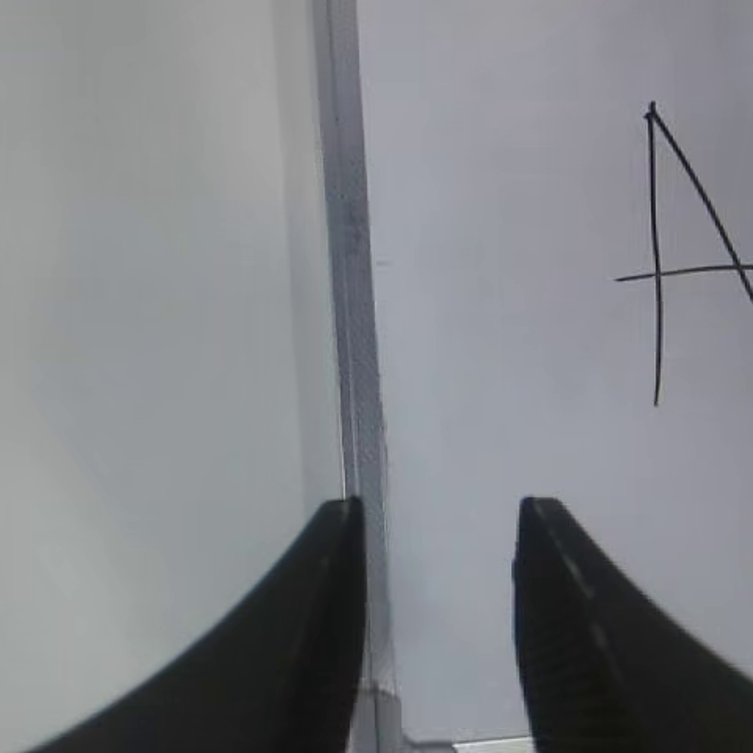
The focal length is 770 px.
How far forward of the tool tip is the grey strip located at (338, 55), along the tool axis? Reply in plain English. Only counting the approach direction, the grey strip located at (338, 55) is forward of the fingertip plane by 24.8 cm.
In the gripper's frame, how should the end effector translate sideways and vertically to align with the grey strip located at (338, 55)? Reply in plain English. The in-plane displacement from the gripper axis to the grey strip located at (338, 55) amounts to 4.3 cm to the left and 7.6 cm up.
